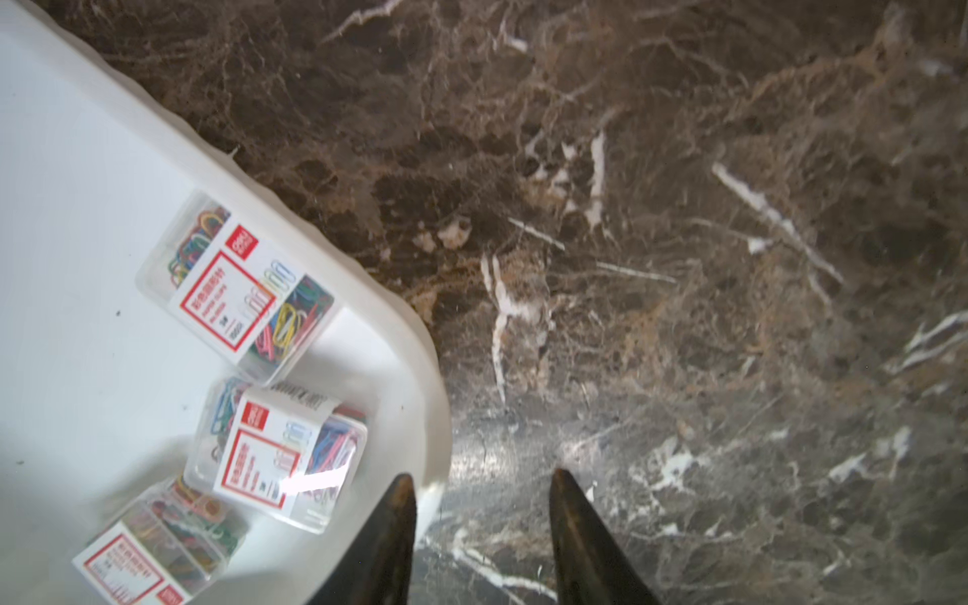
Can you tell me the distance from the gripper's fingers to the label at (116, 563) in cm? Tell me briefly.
Approximately 19.4 cm.
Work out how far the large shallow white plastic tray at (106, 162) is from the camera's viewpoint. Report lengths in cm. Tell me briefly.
Looks like 15.5 cm.
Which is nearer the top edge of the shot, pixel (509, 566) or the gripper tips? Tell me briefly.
The gripper tips are closer to the top edge than pixel (509, 566).
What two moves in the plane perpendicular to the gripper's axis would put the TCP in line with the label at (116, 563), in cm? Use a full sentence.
It's 17.2 cm left and 8.6 cm down in the gripper's frame.
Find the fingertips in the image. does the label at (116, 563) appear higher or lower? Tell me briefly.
In the image, the label at (116, 563) appears lower than the fingertips.
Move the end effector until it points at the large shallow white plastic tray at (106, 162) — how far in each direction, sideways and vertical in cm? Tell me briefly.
Slide 17.4 cm left and 7.1 cm up.
